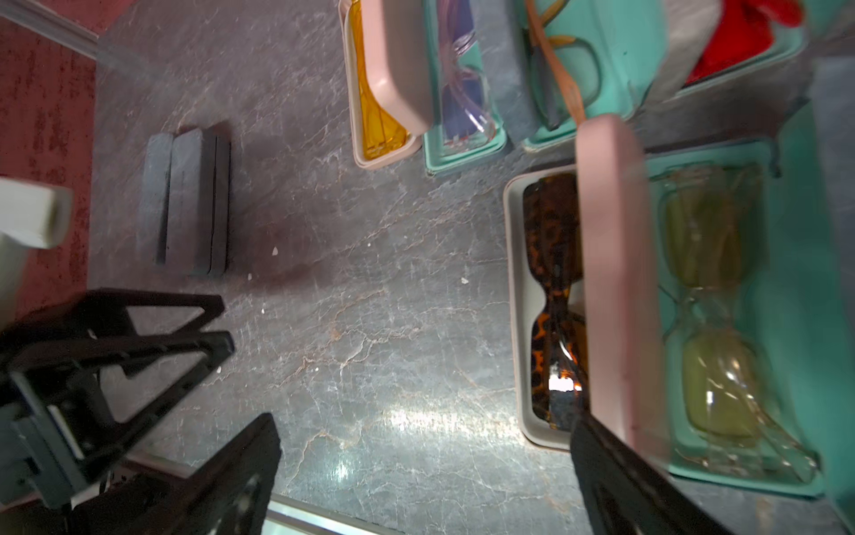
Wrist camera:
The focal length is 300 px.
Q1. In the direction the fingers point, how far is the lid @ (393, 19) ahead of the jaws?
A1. 16.4 cm

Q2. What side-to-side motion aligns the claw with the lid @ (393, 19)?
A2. left by 2.0 cm

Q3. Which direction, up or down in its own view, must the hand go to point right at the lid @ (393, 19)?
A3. up

